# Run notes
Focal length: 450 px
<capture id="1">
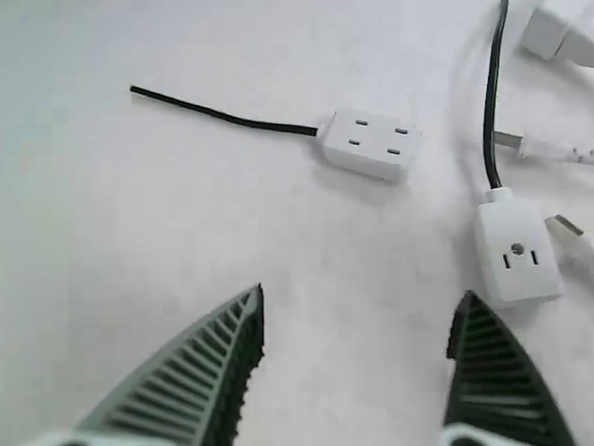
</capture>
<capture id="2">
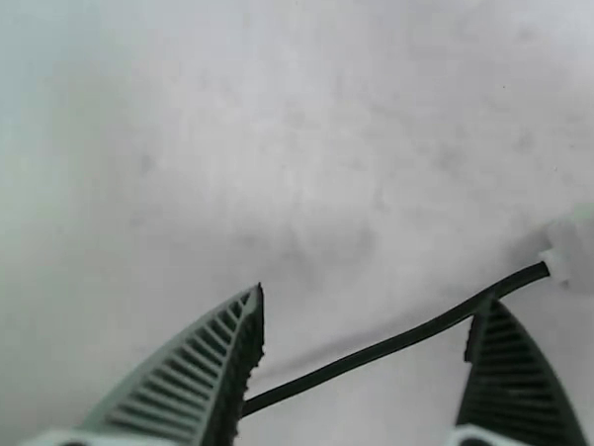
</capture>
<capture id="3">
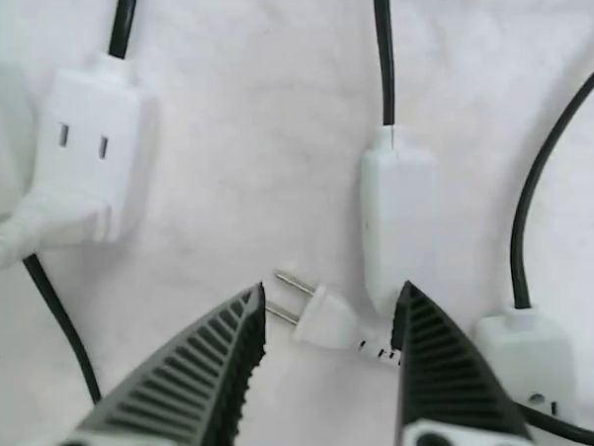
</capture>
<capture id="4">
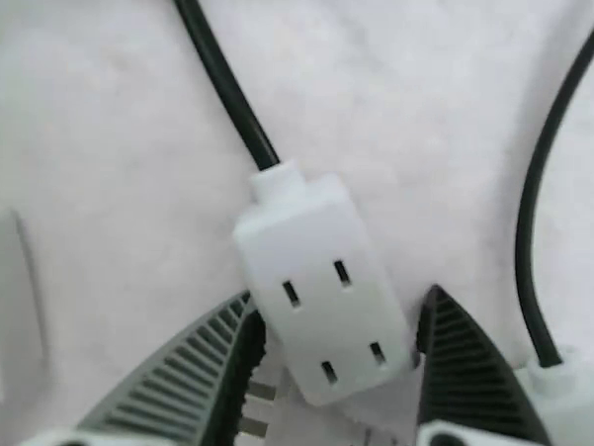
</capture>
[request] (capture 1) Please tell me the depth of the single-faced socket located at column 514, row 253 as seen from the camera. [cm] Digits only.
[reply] 20.6
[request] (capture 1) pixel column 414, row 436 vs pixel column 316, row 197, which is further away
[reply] pixel column 316, row 197
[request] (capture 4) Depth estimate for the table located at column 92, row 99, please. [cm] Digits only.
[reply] 11.1
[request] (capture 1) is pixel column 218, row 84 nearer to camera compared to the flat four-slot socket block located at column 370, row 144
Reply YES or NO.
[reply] NO
